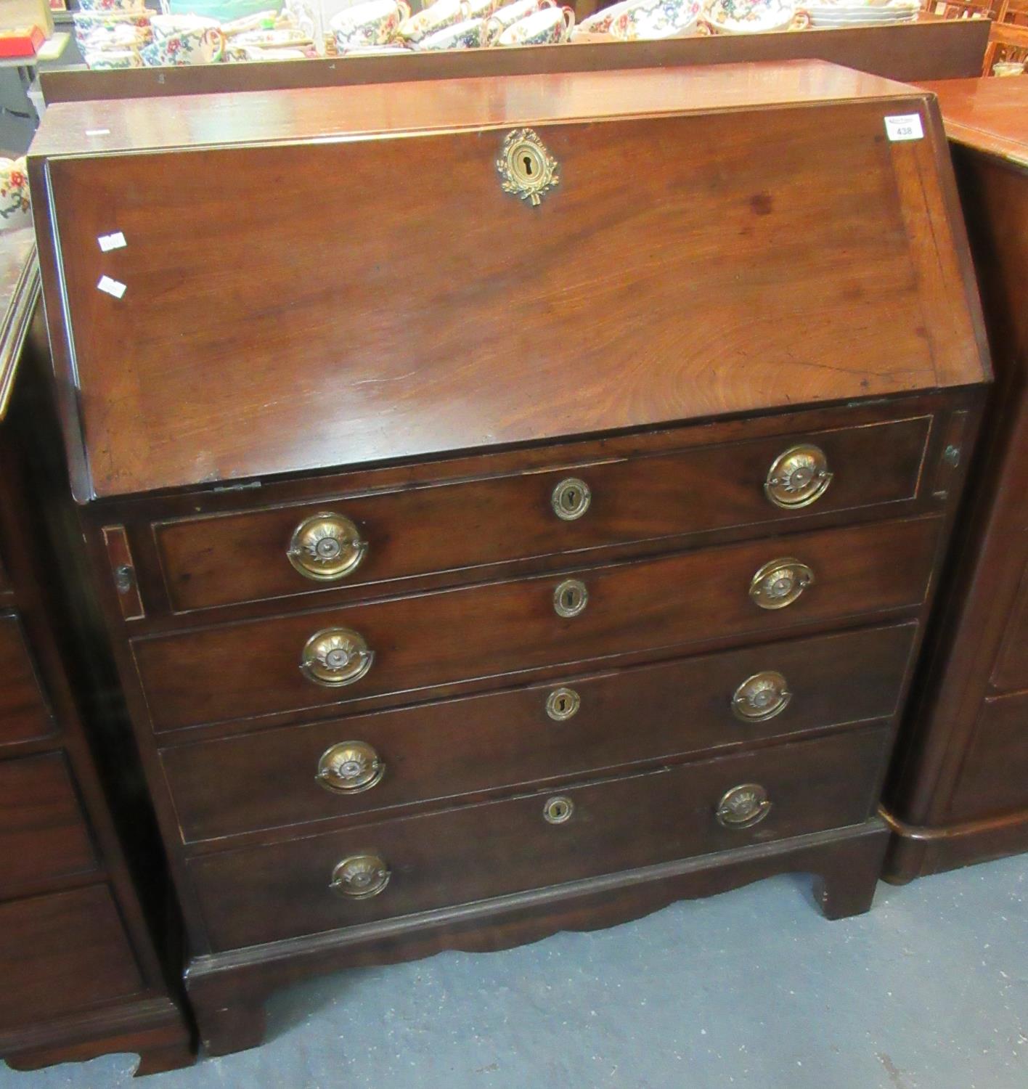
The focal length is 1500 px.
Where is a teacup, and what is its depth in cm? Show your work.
Pixel: (184, 41)
Endpoints: (141, 50), (224, 38)
Size in the image = √((224 − 141)² + (50 − 38)²) = 84 px
Physical size ≈ 10.4 cm
Depth = focal length × physical size / size in the image = 1500 × 10.4 / 84 = 185.7 cm
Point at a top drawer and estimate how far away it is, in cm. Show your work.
Pixel: (536, 514)
Endpoints: (165, 568), (923, 454)
Size in the image = √((923 − 165)² + (568 − 454)²) = 767 px
Physical size ≈ 77.6 cm
Depth = focal length × physical size / size in the image = 1500 × 77.6 / 767 = 151.8 cm
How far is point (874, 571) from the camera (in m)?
1.684
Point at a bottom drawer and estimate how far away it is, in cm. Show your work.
Pixel: (533, 841)
Endpoints: (206, 906), (881, 764)
Size in the image = √((881 − 206)² + (906 − 764)²) = 690 px
Physical size ≈ 81.8 cm
Depth = focal length × physical size / size in the image = 1500 × 81.8 / 690 = 177.8 cm
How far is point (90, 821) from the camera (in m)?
1.607
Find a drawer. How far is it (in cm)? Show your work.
Pixel: (525, 622)
Endpoints: (144, 687), (933, 551)
Size in the image = √((933 − 144)² + (687 − 551)²) = 801 px
Physical size ≈ 85.4 cm
Depth = focal length × physical size / size in the image = 1500 × 85.4 / 801 = 159.9 cm
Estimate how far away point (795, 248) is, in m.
1.553
